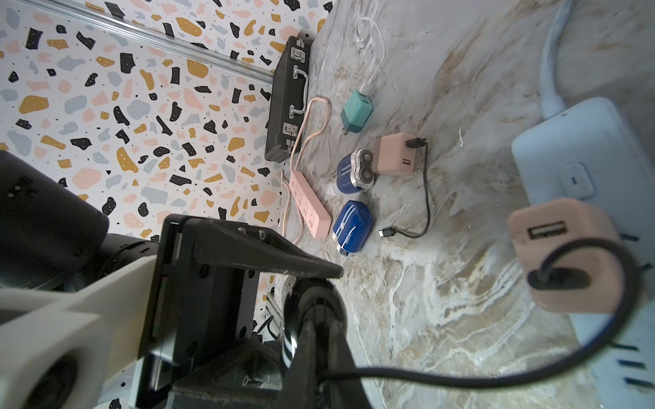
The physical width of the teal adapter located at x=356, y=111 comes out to 42 mm.
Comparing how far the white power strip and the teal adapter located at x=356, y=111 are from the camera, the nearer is the white power strip.
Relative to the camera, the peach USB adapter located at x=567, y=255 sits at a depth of 86 mm.
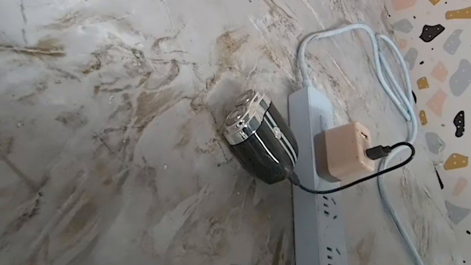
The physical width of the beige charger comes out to 42 mm.
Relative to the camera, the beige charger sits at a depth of 378 mm.
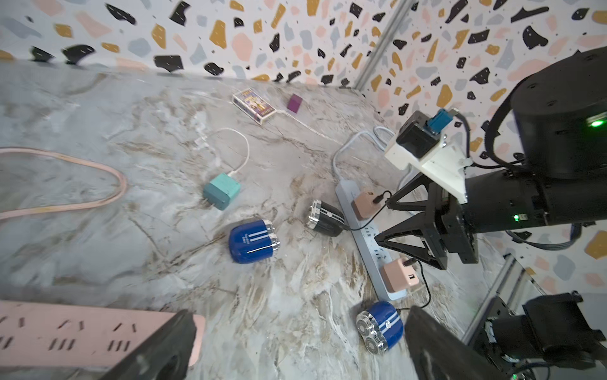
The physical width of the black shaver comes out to 51 mm.
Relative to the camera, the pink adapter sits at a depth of 395 mm.
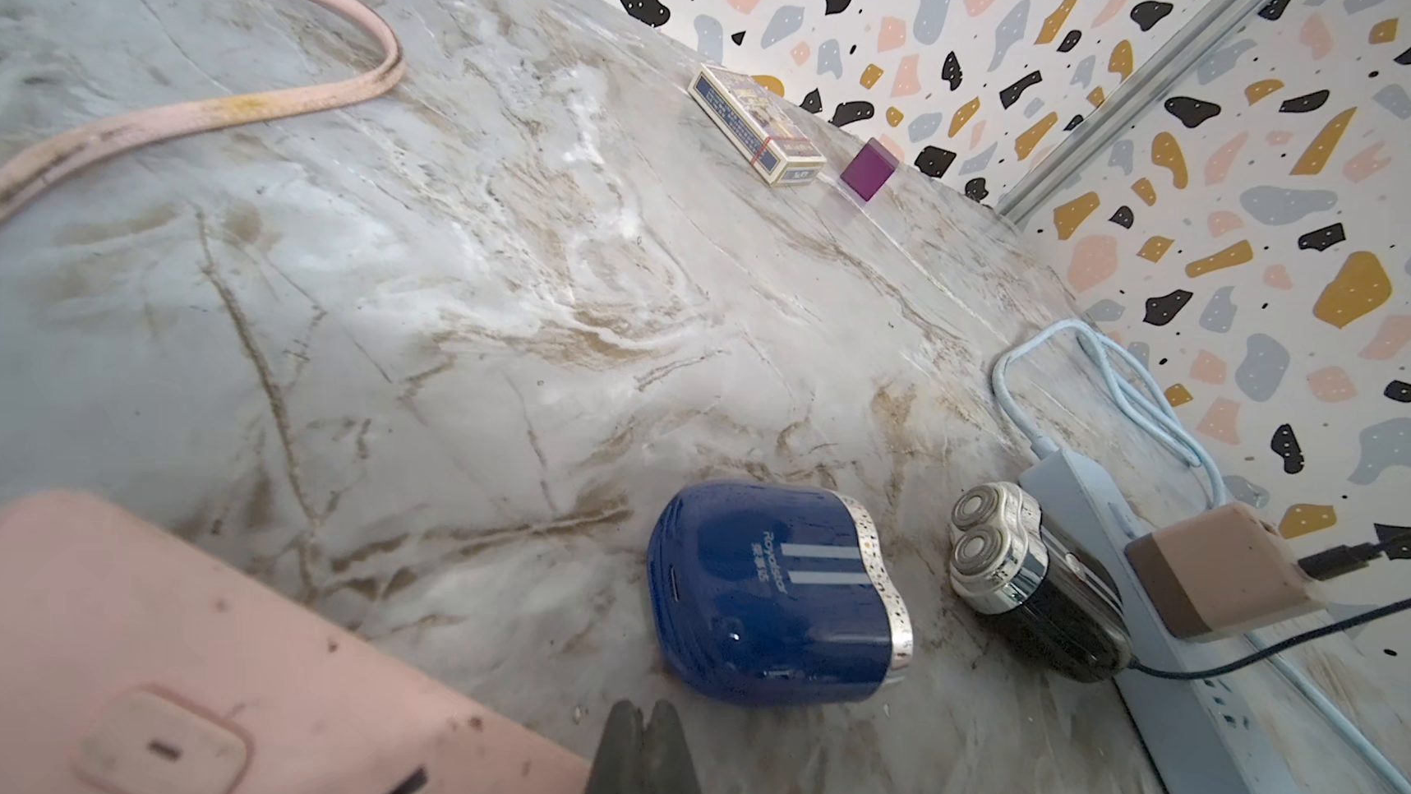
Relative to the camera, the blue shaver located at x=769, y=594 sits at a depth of 131 mm.
